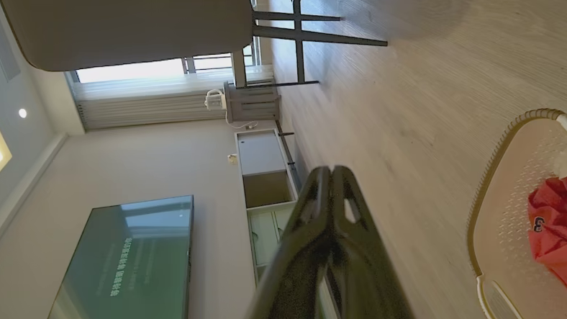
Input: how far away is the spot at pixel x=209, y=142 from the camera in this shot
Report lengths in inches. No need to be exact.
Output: 138 inches.
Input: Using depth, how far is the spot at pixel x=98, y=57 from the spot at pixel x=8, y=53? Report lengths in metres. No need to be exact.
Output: 3.10 metres.
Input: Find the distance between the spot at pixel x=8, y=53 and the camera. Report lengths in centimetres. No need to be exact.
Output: 323 centimetres.
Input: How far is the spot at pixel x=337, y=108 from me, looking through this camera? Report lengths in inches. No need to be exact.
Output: 66 inches.
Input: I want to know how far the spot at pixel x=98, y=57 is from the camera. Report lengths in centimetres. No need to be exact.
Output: 89 centimetres.
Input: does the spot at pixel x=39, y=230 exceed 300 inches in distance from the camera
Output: No.
